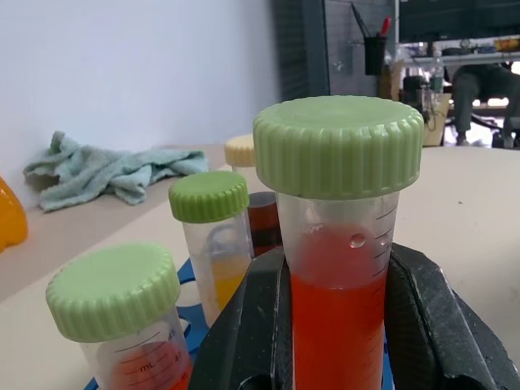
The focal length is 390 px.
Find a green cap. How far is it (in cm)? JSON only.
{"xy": [322, 148], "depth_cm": 6.3}
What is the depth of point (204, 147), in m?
0.73
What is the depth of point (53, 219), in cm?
48.3
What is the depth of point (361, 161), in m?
0.06
